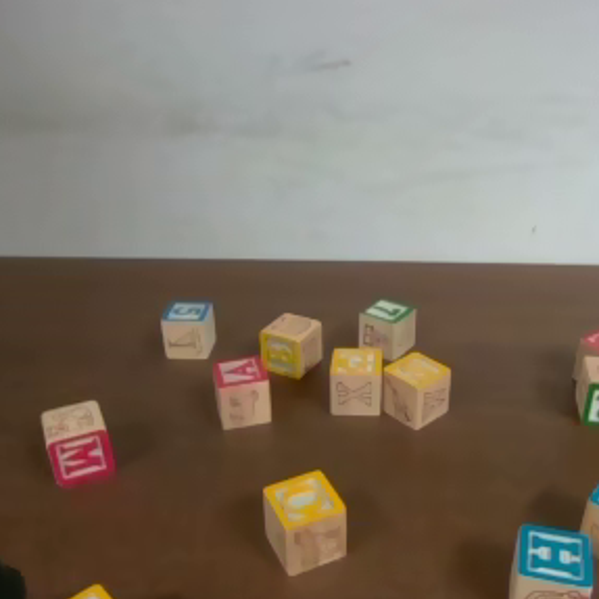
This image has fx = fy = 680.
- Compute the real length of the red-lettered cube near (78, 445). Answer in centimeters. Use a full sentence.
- Physically, the red-lettered cube near (78, 445) is about 4.2 centimetres in length.
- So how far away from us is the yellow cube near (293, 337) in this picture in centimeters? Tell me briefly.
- The yellow cube near (293, 337) sits 44.1 centimetres from the camera.
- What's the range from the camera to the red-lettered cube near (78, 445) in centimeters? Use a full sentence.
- In camera coordinates, the red-lettered cube near (78, 445) has a depth of 35.4 centimetres.
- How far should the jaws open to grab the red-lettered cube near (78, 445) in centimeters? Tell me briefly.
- Width-wise, the red-lettered cube near (78, 445) comes in at 3.0 centimetres.
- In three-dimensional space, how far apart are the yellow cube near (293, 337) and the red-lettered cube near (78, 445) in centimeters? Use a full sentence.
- The vector from the yellow cube near (293, 337) to the red-lettered cube near (78, 445) has a length of 14.8 centimetres.
